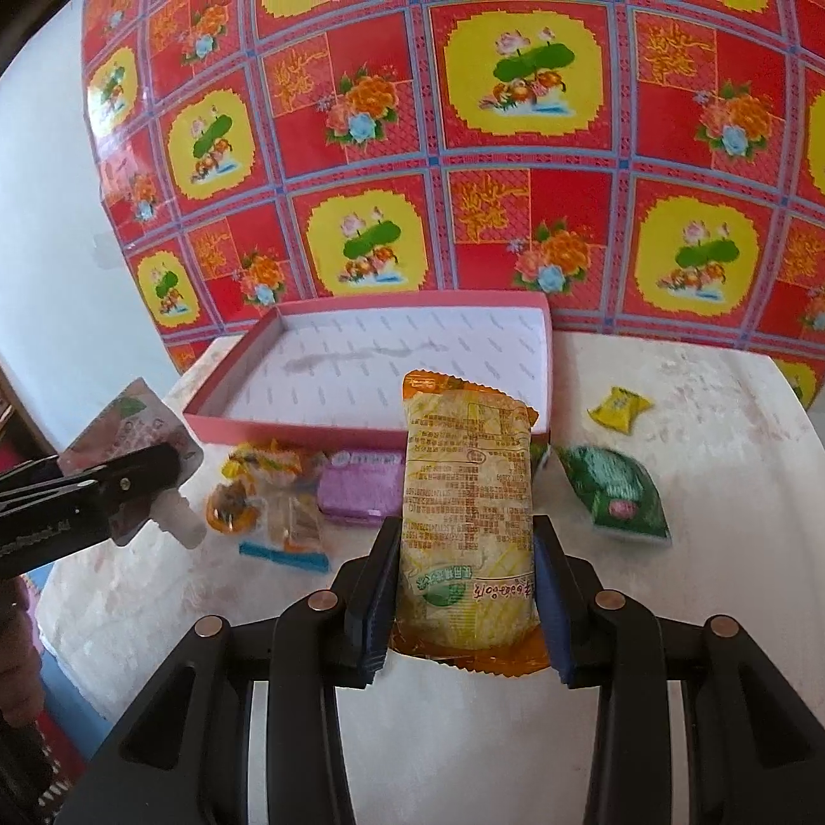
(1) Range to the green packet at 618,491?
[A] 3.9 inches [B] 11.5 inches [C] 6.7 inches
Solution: [C] 6.7 inches
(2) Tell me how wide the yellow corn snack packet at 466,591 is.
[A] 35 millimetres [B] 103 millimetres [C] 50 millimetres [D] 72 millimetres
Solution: [A] 35 millimetres
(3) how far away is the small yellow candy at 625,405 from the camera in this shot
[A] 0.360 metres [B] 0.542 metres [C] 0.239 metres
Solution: [C] 0.239 metres
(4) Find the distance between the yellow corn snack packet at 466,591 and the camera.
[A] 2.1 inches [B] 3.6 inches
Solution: [B] 3.6 inches
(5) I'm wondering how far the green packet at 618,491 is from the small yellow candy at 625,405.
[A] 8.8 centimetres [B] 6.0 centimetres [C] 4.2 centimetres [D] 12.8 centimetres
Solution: [A] 8.8 centimetres
